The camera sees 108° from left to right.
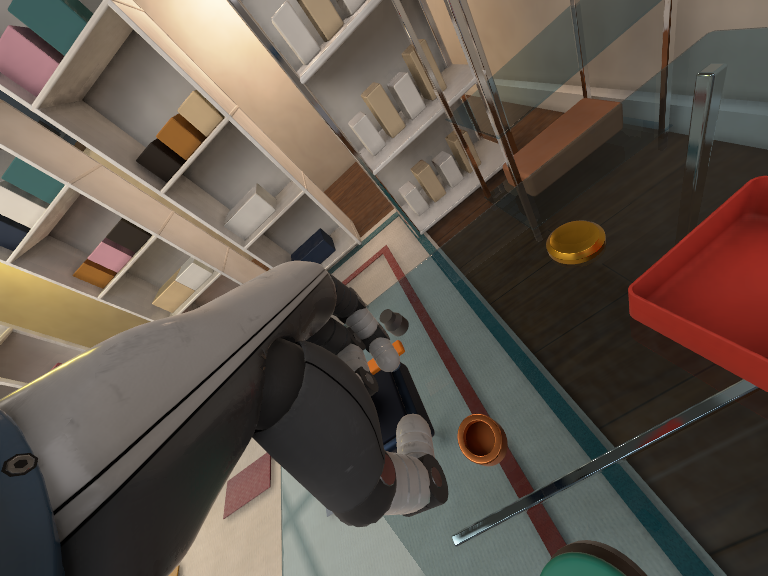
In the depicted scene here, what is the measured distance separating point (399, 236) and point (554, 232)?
1.50 m

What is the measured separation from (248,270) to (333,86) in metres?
1.59

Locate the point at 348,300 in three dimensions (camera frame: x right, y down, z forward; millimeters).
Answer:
(-26, 9, 208)

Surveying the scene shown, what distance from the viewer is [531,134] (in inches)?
65.03

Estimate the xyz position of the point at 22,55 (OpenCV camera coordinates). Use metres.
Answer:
(-1.510, -0.971, 1.177)

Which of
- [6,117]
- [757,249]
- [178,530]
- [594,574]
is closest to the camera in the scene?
[178,530]

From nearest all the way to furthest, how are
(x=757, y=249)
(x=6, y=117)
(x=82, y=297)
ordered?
(x=757, y=249)
(x=6, y=117)
(x=82, y=297)

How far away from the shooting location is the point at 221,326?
3.44 inches

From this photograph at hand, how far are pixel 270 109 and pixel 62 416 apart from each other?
10.614 feet

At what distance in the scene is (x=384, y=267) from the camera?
1.79m

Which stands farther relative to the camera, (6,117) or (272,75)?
(272,75)

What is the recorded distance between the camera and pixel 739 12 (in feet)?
2.67

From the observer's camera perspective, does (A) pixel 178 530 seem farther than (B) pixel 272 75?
No

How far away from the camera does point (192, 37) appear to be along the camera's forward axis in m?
2.21

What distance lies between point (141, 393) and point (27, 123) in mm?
2654

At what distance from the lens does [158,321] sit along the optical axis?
80 mm

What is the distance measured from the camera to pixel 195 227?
2.21 m

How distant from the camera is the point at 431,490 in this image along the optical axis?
0.476 ft

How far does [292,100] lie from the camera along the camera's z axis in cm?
263.5

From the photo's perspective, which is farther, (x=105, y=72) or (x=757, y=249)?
(x=105, y=72)

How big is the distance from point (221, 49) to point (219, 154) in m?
1.22

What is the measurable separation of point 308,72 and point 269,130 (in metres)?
1.95

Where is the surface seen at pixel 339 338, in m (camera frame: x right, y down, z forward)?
(-0.033, 0.038, 0.211)
